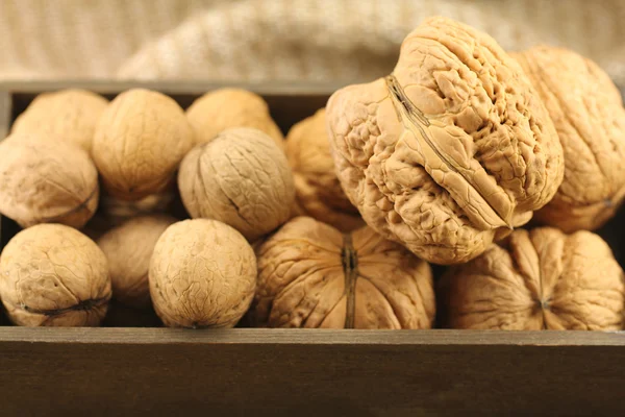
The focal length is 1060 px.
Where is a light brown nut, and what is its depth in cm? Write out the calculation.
Position in the image: (445, 145)
Edges: (418, 28), (472, 258)
Size in the image = √((472 − 418)² + (258 − 28)²) = 236 px
Actual size ≈ 6.3 cm
Depth = focal length × actual size / size in the image = 1060 × 6.3 / 236 = 28.3 cm
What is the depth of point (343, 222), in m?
0.342
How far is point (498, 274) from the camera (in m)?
0.309
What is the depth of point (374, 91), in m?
0.293
